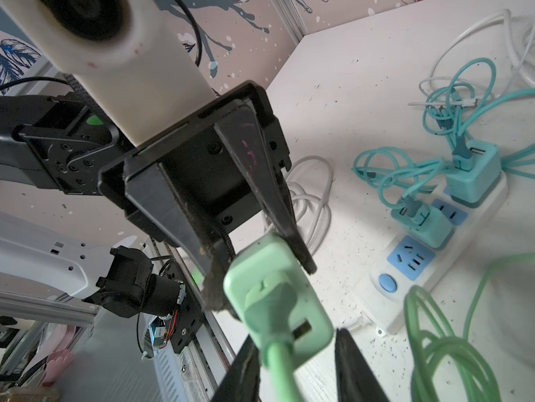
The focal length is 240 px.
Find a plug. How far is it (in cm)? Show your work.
Position in the image: (419, 217)
Edges: (412, 234), (435, 207)
Apparent span = sqrt((435 - 412)^2 + (234 - 207)^2) = 35 px
True span ≈ 2.8 cm
Distance from the camera = focal length * true span / apparent span = 240 * 2.8 / 35 = 19.2 cm
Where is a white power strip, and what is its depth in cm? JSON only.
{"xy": [410, 263], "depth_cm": 23.5}
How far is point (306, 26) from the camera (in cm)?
77.1
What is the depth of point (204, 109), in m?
0.13
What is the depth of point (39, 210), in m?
0.54
